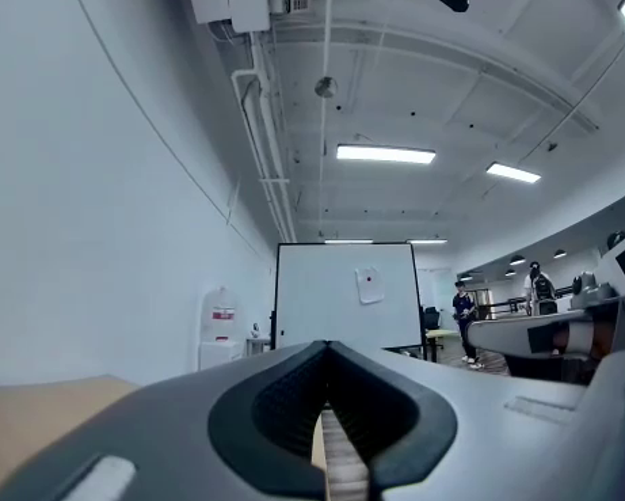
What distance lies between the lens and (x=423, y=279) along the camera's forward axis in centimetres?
454.8

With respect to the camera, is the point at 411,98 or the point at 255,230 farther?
the point at 255,230

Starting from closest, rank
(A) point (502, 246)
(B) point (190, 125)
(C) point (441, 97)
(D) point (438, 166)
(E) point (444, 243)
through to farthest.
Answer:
1. (B) point (190, 125)
2. (C) point (441, 97)
3. (D) point (438, 166)
4. (A) point (502, 246)
5. (E) point (444, 243)

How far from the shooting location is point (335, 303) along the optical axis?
1529 millimetres

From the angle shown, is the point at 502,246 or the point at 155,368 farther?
the point at 502,246

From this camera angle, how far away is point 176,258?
51.61 inches

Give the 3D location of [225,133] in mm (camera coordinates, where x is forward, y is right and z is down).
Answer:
(1930, -937, -1242)

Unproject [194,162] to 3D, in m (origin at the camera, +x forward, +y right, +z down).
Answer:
(1.443, -0.947, -0.699)

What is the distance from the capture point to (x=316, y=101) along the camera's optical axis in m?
2.170

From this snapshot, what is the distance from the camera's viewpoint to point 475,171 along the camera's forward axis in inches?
121.76

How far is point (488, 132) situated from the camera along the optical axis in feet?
7.316

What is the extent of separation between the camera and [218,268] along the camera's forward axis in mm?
1980

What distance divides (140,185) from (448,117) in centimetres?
341.0

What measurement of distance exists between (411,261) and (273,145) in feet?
5.482

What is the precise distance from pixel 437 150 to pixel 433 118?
0.665 meters

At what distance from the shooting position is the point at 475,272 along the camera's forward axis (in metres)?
4.289

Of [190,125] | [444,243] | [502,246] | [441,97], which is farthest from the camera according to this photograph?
[444,243]

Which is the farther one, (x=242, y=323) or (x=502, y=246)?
(x=502, y=246)

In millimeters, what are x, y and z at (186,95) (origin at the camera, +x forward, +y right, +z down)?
(1173, -951, -1143)

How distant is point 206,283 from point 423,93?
3195 mm

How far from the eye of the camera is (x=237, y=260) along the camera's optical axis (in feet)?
8.104

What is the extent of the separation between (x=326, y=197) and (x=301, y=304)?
3128 millimetres

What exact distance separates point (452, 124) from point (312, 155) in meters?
2.186
